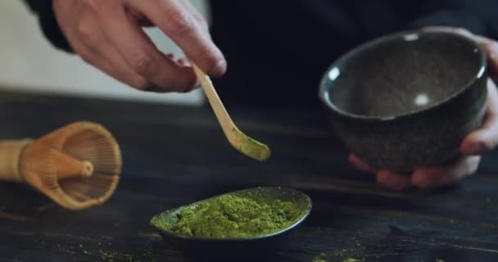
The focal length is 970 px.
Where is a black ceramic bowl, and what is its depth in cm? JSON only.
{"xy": [406, 98], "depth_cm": 78.0}
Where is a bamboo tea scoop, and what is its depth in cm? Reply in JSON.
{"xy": [228, 123], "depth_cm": 64.4}
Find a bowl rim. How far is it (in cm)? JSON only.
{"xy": [387, 39], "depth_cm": 77.4}
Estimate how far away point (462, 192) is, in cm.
73.0
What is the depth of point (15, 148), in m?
0.763
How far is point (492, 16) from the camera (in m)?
0.864
